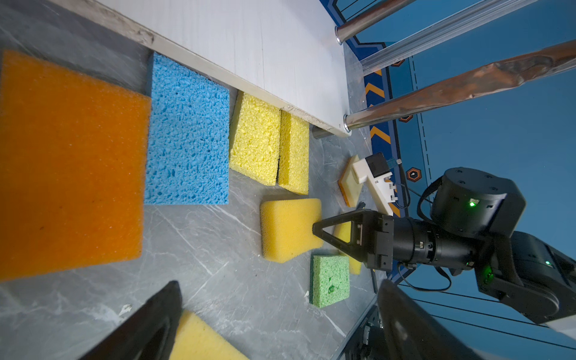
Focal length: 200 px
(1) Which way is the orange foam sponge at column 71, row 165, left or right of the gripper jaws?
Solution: Left
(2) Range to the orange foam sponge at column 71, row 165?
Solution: 4.8 inches
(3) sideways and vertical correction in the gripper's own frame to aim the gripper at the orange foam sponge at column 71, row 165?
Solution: Left 4.9 inches, then up 1.5 inches
